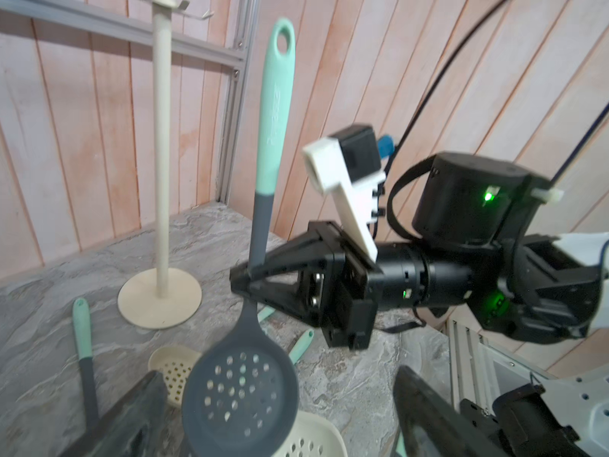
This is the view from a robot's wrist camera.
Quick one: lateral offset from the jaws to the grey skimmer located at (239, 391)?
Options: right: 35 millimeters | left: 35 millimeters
left: 35 millimeters
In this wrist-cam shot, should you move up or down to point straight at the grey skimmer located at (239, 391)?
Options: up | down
down
